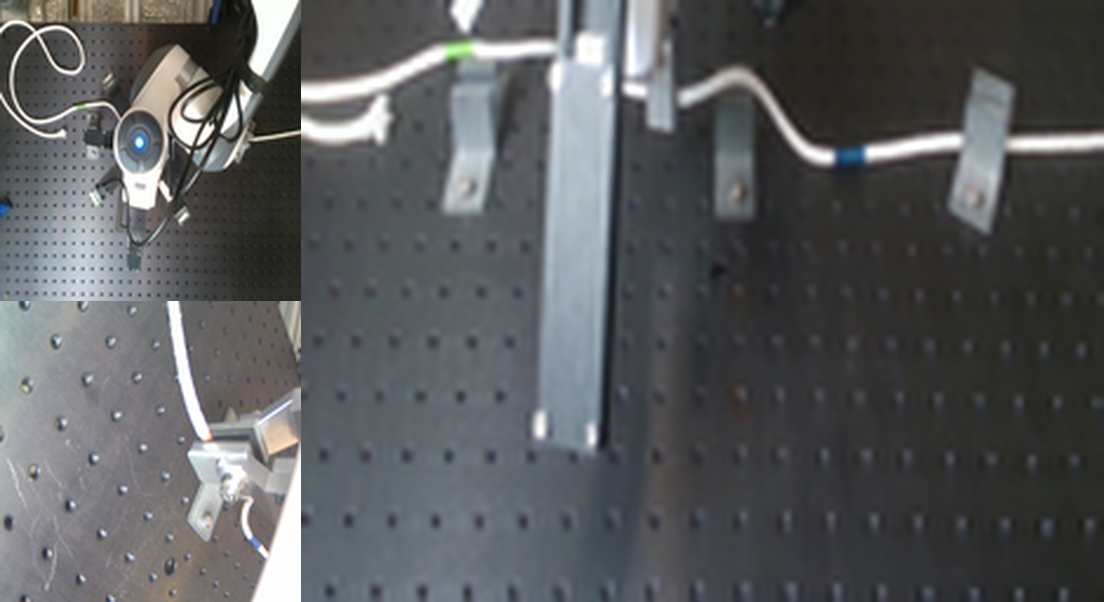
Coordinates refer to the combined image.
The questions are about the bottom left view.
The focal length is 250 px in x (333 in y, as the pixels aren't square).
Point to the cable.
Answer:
[187,372]

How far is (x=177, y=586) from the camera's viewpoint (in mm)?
185

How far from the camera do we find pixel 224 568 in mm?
222

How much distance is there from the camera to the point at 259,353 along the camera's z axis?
255 millimetres

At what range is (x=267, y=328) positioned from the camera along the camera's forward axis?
26.8 cm

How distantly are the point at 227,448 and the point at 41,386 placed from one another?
0.10 metres

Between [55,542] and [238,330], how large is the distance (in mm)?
216

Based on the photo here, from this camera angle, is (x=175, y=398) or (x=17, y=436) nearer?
(x=17, y=436)

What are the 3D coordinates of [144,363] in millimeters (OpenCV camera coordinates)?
(-3, -45, 163)

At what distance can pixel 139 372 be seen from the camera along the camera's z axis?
0.16 meters

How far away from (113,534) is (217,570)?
0.11 meters

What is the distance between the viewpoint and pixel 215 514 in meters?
0.20

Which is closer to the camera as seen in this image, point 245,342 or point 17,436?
point 17,436

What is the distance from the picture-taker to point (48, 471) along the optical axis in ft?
0.42

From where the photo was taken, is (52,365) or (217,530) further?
(217,530)

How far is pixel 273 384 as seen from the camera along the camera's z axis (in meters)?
0.28

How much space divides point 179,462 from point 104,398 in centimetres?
6.8

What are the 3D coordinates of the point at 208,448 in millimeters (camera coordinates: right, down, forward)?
(32, -2, 132)
